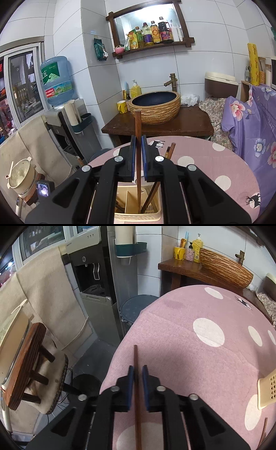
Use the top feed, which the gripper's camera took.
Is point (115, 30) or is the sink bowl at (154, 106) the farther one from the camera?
Point (115, 30) is deeper.

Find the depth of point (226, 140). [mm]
448 mm from the camera.

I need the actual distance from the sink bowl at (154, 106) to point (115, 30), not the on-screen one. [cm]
Estimated: 87.4 cm.

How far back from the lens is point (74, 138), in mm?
It's about 703 mm away.

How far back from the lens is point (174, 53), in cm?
Roughly 78.5 cm from the viewpoint.

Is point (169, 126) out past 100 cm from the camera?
No.

